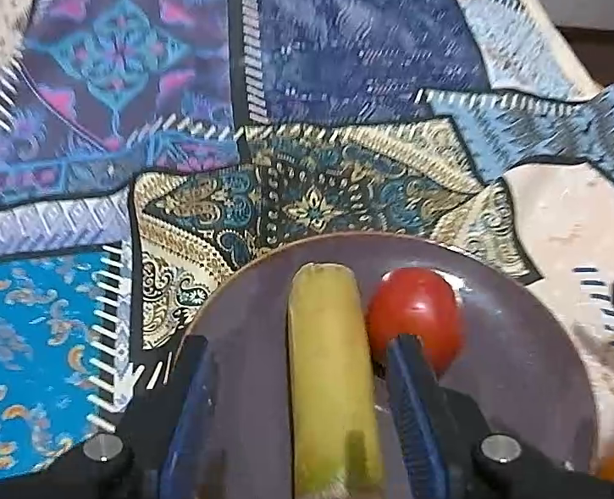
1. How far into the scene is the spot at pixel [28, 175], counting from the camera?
approximately 320 mm
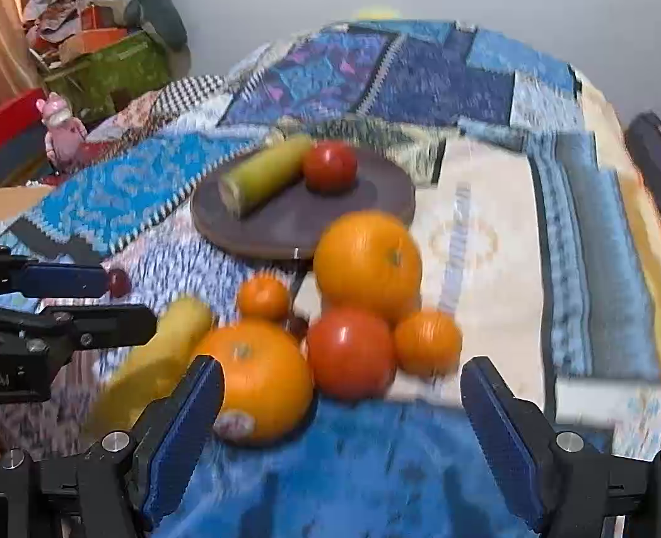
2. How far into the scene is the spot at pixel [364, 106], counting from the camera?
approximately 526 mm
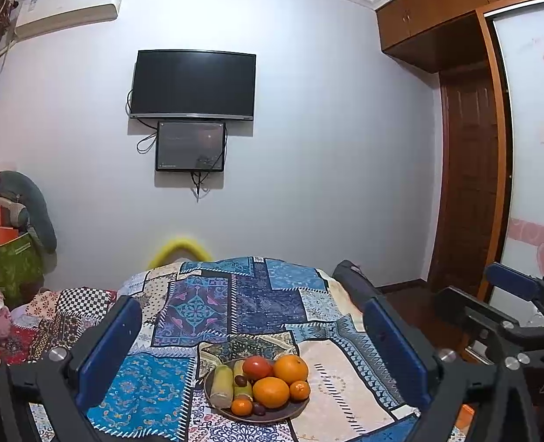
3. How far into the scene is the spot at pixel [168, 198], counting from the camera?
approximately 1508 mm
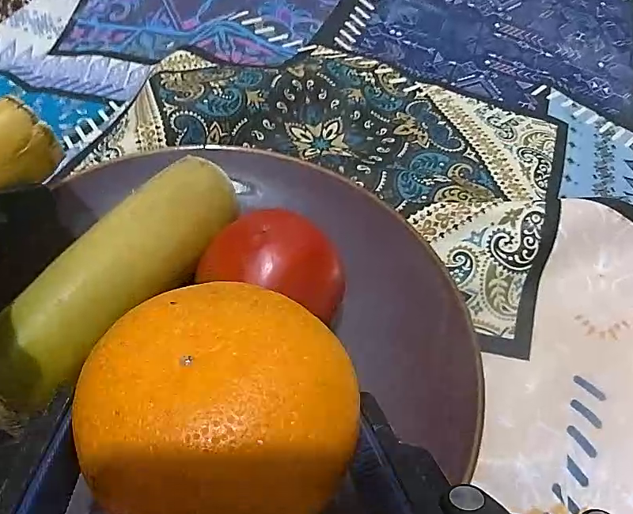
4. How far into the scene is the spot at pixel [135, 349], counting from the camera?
approximately 90 mm
